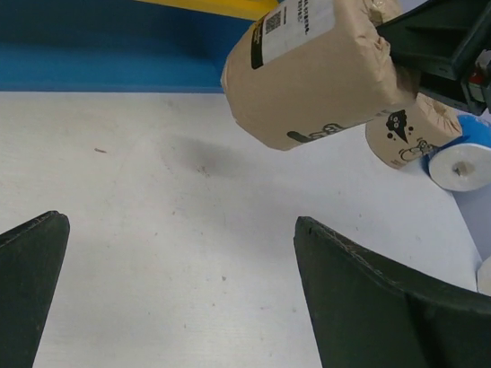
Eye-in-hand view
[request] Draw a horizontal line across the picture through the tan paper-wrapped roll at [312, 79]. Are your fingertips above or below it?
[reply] In the picture, the fingertips are below the tan paper-wrapped roll at [312, 79].
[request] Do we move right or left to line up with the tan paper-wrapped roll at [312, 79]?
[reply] Right, judging by the image.
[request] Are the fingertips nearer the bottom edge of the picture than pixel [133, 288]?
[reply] No.
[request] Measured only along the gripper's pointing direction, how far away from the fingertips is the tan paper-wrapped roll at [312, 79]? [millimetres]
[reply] Still 139 millimetres.
